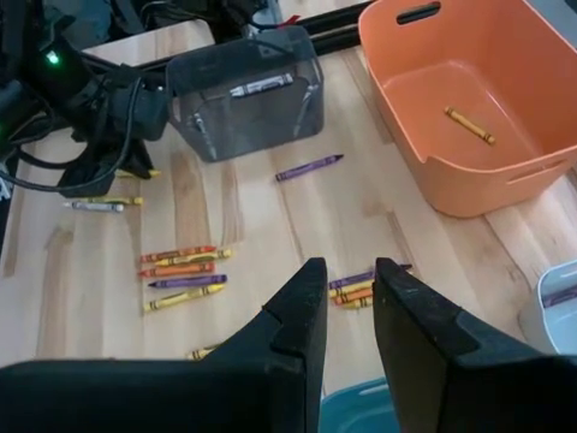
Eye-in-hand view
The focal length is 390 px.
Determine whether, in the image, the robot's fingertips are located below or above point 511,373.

Above.

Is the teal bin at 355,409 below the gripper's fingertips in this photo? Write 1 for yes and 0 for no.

1.

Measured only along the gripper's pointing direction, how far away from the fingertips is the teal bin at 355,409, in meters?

0.164 m.

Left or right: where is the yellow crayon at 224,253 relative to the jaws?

Left.

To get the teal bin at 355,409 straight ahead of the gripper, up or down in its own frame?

Down.

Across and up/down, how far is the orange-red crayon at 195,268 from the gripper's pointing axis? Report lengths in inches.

6.1 in left, 6.3 in down.

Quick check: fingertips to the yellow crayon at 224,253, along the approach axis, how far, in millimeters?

316 mm.

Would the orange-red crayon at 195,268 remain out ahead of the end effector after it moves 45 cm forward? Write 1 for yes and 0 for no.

0

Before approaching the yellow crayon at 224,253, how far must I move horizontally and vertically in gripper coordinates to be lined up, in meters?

0.123 m left, 0.145 m down.

